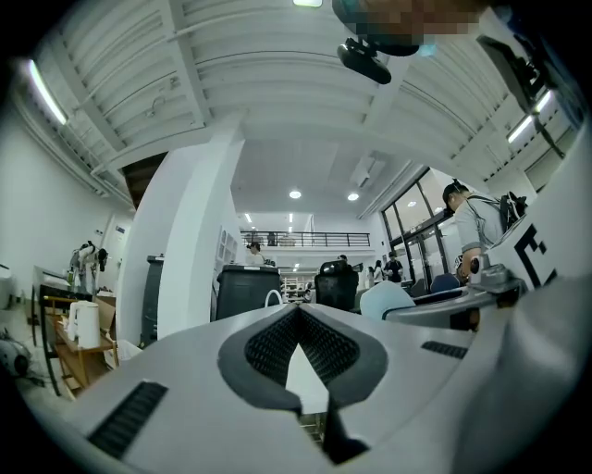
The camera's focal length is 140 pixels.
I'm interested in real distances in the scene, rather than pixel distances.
[INFO] the spot at (171, 195) distance from the spot at (322, 229): 5.91 meters
[INFO] the spot at (171, 195) observed depth: 1.26 meters
[INFO] lens-to-spot at (307, 257) distance: 5.99 meters
